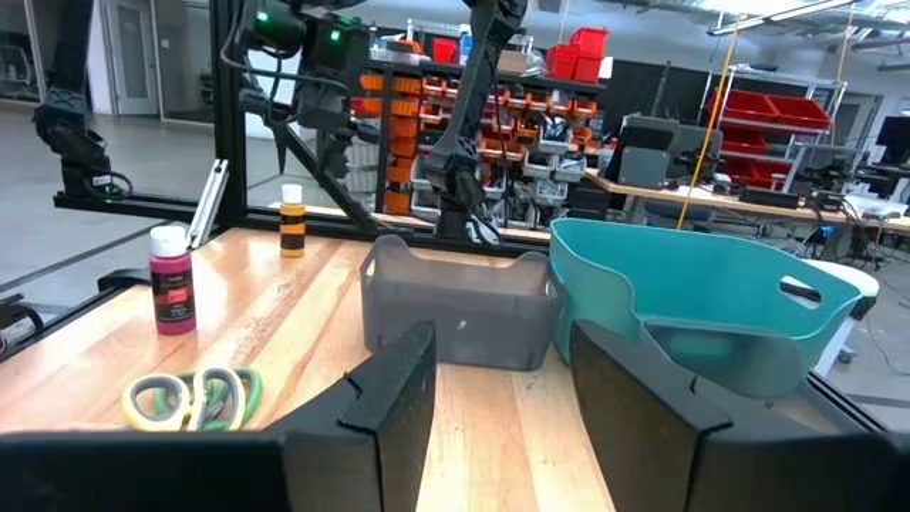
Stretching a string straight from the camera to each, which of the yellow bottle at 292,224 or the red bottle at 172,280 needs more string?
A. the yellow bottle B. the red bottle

A

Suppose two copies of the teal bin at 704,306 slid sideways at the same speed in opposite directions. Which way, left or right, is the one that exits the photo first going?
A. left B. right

B

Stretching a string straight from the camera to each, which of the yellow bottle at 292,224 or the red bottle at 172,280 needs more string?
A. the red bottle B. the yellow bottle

B

